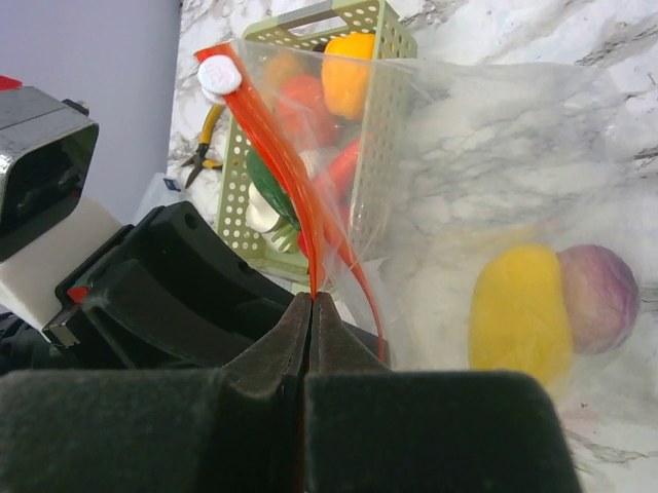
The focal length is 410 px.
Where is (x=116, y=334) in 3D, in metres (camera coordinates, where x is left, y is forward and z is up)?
(0.072, 0.134, -0.029)

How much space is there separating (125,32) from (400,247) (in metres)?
0.67

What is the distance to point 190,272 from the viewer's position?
0.17m

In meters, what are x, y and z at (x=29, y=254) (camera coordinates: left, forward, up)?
(0.106, 0.140, -0.002)

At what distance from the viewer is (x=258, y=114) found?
0.434 feet

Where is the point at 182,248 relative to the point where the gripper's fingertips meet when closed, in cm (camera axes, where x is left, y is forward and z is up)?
(5.6, 1.9, 2.0)

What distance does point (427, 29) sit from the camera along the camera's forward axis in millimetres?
424

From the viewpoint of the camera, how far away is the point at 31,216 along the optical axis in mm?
136

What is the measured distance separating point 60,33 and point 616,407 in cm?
88.5

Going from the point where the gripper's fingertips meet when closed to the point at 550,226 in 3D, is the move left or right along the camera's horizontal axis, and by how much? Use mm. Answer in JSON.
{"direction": "right", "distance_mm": 193}

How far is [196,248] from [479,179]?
0.977 ft

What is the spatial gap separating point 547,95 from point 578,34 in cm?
5.2

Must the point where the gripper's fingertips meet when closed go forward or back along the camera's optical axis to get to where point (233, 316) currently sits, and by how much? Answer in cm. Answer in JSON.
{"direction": "forward", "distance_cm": 3.2}

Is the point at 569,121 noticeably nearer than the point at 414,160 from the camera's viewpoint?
Yes

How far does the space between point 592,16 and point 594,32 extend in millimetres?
14

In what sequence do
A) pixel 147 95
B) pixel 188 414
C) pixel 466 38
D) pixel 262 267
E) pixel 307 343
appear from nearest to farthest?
1. pixel 188 414
2. pixel 307 343
3. pixel 466 38
4. pixel 262 267
5. pixel 147 95

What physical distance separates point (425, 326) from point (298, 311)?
0.31 meters

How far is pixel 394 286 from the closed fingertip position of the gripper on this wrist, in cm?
29.5

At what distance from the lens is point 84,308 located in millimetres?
129

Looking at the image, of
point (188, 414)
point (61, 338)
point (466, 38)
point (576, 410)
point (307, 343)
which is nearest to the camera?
point (188, 414)

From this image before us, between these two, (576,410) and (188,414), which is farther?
(576,410)

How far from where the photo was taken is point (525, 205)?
35.6 cm

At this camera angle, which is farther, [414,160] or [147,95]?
[147,95]

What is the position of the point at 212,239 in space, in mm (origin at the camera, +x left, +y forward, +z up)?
(53, 180, 4)

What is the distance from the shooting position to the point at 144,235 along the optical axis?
0.542ft

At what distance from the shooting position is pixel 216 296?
17.8cm

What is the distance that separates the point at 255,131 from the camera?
0.13 meters
